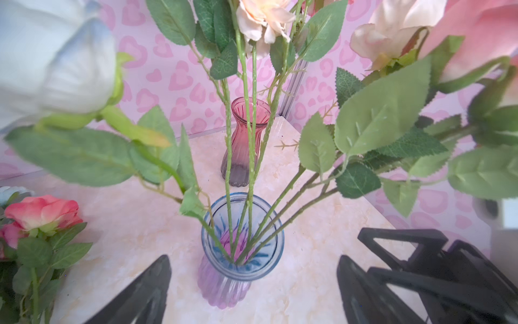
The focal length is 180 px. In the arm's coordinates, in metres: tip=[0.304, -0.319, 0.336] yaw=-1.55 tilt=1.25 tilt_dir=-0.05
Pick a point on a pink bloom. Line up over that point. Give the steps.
Pink bloom: pixel (42, 211)
Where the gripper would land: below the image
Error right in the image ≈ -0.303 m
Error up in the image ≈ 0.131 m
Image right, in the arm's axes = (cos(yaw), sin(yaw)) = (cos(-1.55), sin(-1.55)) = (0.021, -1.000)
Image up, in the arm's axes = (-sin(yaw), cos(yaw)) = (1.000, 0.021)
Move = error right × image right + error up × image up = -0.303 × (0.021, -1.000) + 0.131 × (1.000, 0.021) = (0.125, 0.306) m
New position = tip + move = (0.304, -0.319) + (0.125, 0.306) = (0.429, -0.013) m
Length of the move = √(0.125² + 0.306²) = 0.331 m
Lined up to begin with (within 0.02 m)? 0.331 ≥ 0.02, so no
